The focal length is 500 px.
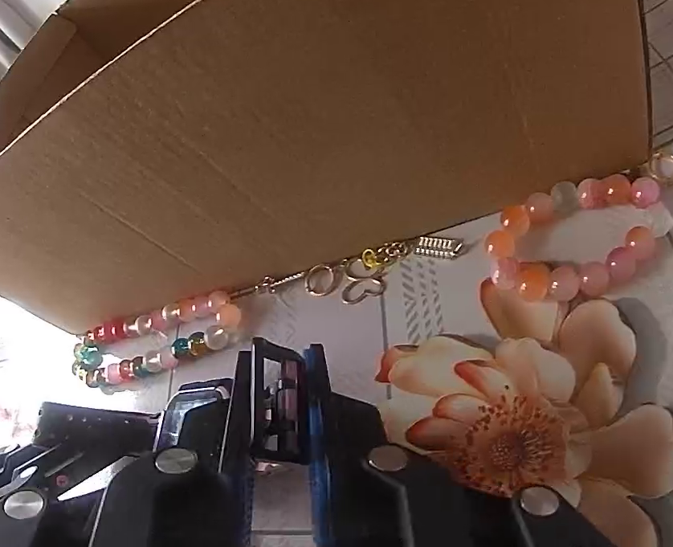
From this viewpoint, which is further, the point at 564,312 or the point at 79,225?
the point at 79,225

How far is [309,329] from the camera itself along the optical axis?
0.182 metres

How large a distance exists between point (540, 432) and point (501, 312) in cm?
4.0

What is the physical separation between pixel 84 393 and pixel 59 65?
0.228 metres

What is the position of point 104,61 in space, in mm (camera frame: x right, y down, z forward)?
(-178, -166, 328)

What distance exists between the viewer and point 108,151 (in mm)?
130

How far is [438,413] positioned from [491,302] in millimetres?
38

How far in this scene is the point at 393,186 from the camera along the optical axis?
5.89 inches

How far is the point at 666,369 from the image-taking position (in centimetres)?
11.3

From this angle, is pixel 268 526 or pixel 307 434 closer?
pixel 307 434

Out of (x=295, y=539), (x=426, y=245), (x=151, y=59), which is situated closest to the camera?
(x=151, y=59)

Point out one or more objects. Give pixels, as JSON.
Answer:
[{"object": "peach bead bracelet", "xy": [579, 236]}]

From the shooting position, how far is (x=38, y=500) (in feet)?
0.203

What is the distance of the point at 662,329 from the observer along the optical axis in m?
0.118

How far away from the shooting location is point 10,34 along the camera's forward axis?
1393 millimetres

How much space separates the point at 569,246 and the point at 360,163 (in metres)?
0.072

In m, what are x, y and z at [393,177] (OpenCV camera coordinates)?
(0.018, -0.029, 0.146)

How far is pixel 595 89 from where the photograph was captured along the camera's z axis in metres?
0.115
